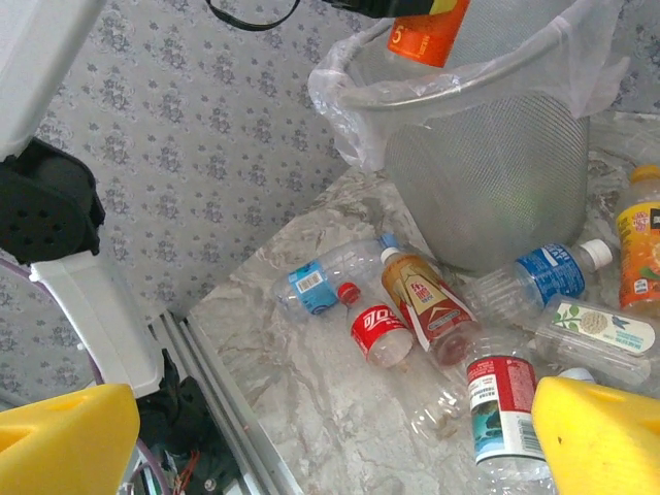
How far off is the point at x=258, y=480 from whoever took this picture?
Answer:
0.478 meters
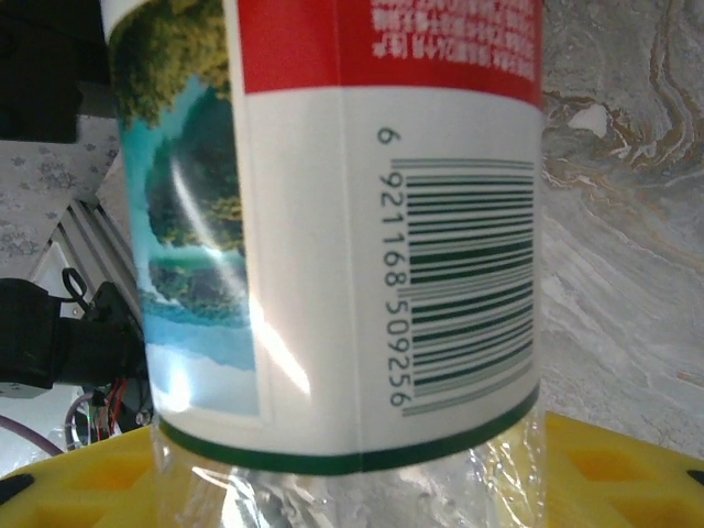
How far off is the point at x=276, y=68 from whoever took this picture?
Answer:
0.052 meters
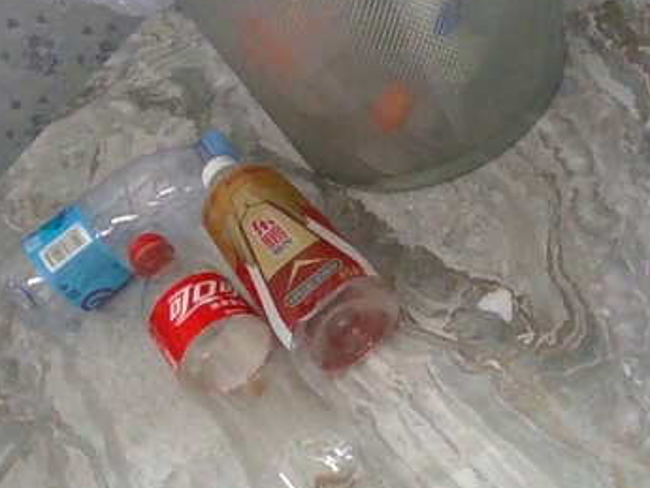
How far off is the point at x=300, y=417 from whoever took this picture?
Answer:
0.438 meters
